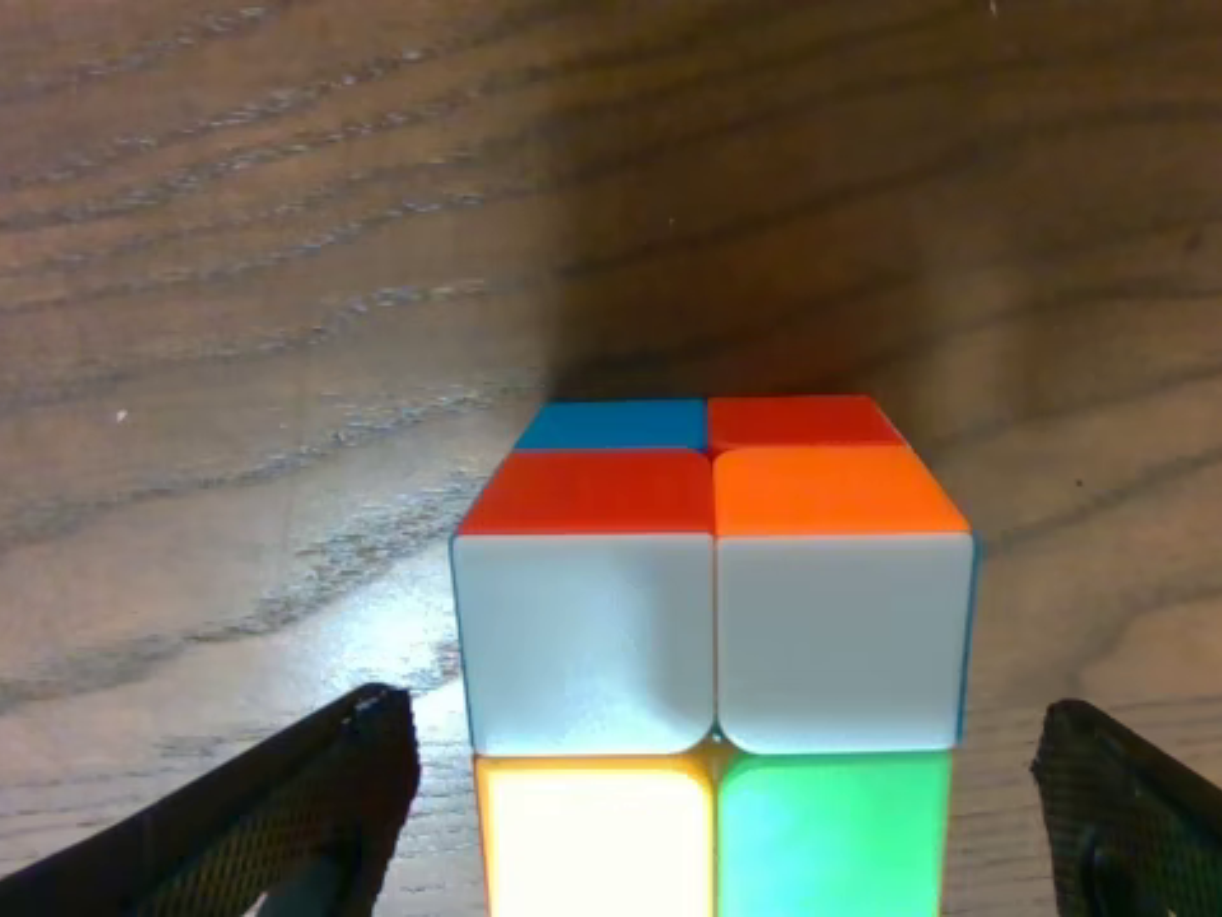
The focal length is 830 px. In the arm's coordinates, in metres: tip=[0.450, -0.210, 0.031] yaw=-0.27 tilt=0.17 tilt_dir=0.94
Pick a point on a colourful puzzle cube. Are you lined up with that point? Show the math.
Colourful puzzle cube: at (714, 548)
Where the gripper would land: (718, 758)
Offset right in the image ~ -0.001 m
Offset up in the image ~ 0.031 m
Image right, in the arm's axes = (cos(yaw), sin(yaw)) = (cos(-0.27), sin(-0.27)) = (0.964, -0.267)
Image up, in the arm's axes = (-sin(yaw), cos(yaw)) = (0.267, 0.964)
Move = offset right * image right + offset up * image up = -0.001 * (0.964, -0.267) + 0.031 * (0.267, 0.964) = (0.007, 0.030) m
Goal = tip + move = (0.450, -0.210) + (0.007, 0.030) = (0.457, -0.180) m
Distance to move = sqrt(0.007**2 + 0.030**2) = 0.031 m
Lined up (within 0.02 m)? 0.031 >= 0.02, so no
